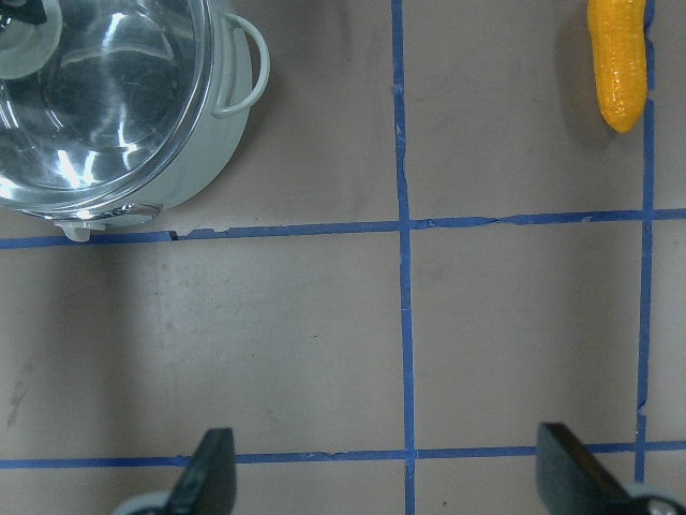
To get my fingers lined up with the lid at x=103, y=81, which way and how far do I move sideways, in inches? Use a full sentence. The sideways correction needed to align the end effector with the lid at x=103, y=81 is 8.6 in left.
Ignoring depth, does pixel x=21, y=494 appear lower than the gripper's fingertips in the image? Yes.
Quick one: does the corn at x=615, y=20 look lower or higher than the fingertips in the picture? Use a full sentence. The corn at x=615, y=20 is higher in the picture.
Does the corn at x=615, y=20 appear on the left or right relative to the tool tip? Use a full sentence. To reach the corn at x=615, y=20, the hand has to go right.
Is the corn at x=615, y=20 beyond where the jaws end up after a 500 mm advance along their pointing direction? no
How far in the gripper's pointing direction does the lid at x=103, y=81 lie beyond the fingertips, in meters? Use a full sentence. The axial distance from the jaws to the lid at x=103, y=81 is 0.276 m.
